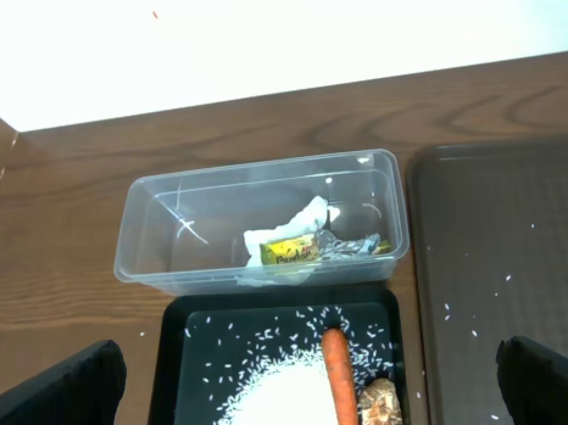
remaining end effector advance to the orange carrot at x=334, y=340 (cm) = 25.6
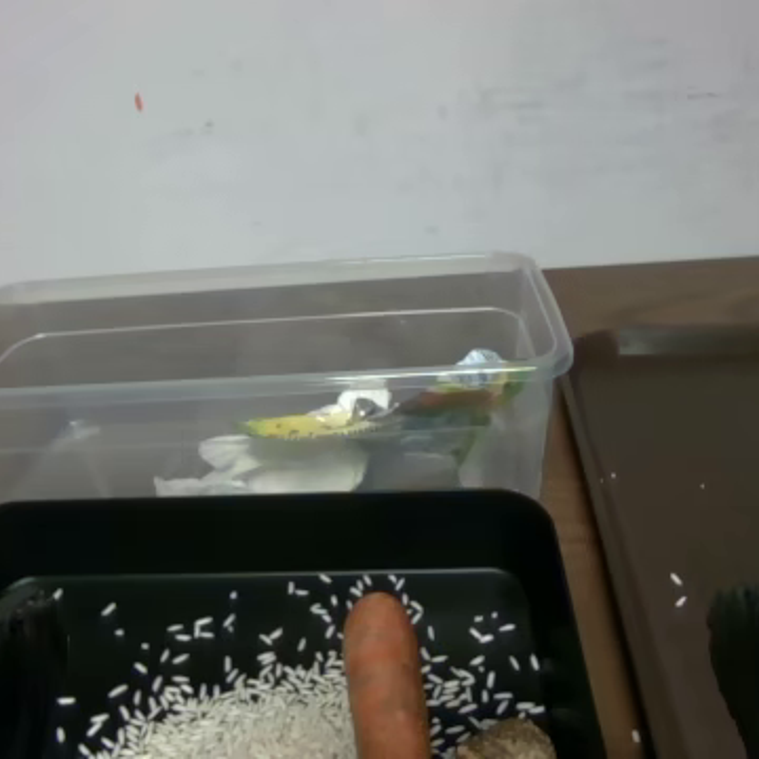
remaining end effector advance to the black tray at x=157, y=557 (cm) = 18.2
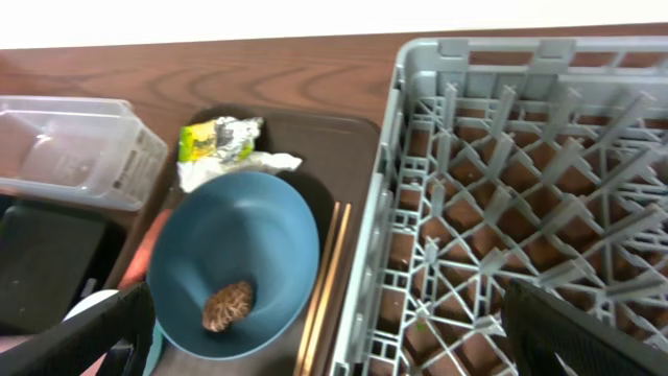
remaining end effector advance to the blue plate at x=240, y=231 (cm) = 28.9
